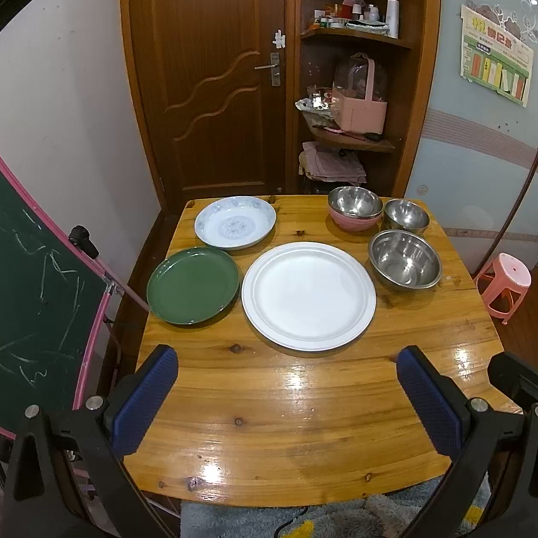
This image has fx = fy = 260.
1. If an object sitting exactly at the photo's centre swapped places with the large steel bowl near (405, 259), which way would the large steel bowl near (405, 259) move, right or left?
left
2. If this photo were rotated a quarter turn anticlockwise, which part would the large steel bowl near (405, 259) end up in, top or bottom?
top
